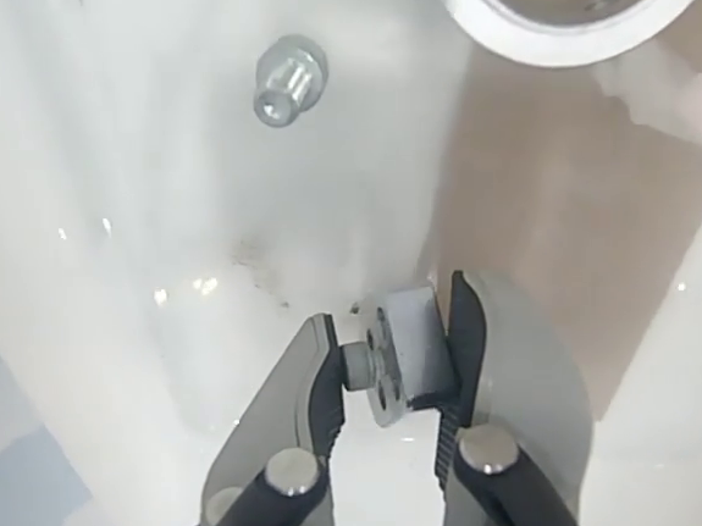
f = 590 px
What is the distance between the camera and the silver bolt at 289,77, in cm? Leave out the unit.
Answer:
11.3
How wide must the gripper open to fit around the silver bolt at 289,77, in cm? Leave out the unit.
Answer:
1.4
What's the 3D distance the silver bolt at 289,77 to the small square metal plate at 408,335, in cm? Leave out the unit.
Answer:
5.6
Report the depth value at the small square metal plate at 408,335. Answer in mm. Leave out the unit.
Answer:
118
